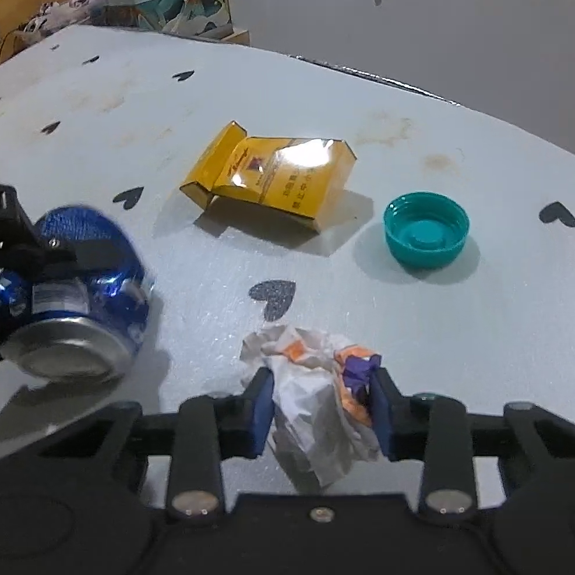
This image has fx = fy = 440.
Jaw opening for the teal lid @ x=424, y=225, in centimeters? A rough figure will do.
Around 5 cm across.
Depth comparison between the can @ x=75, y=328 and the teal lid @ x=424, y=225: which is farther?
The teal lid is deeper.
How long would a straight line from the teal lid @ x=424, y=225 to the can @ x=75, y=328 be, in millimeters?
Close to 201 mm.
